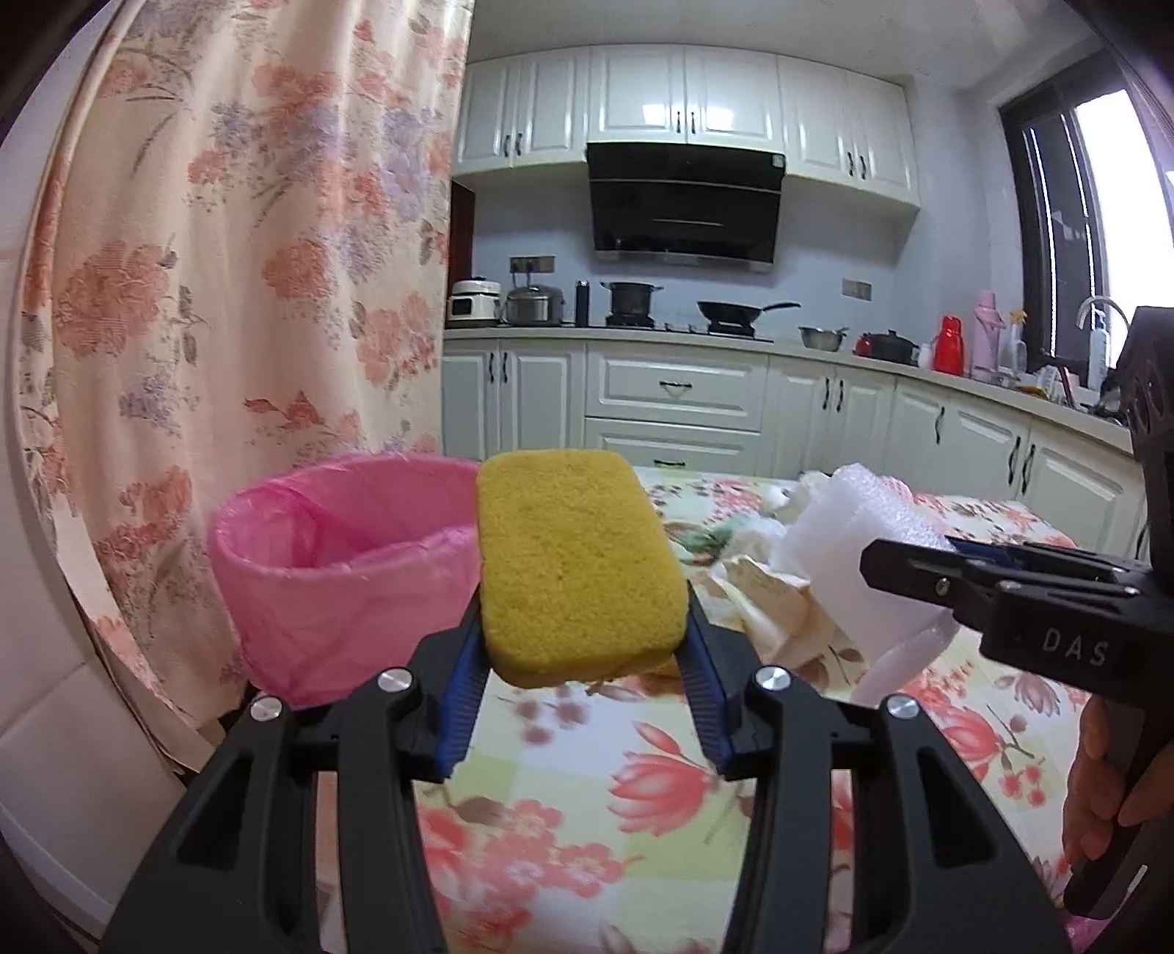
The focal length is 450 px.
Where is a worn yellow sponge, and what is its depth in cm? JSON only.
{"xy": [585, 594], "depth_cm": 10.3}
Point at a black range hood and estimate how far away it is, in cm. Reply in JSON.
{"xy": [670, 203], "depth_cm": 181.4}
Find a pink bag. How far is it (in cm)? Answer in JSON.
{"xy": [323, 591], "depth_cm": 21.3}
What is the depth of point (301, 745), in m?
0.060
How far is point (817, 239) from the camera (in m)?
1.888
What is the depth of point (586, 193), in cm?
206.4
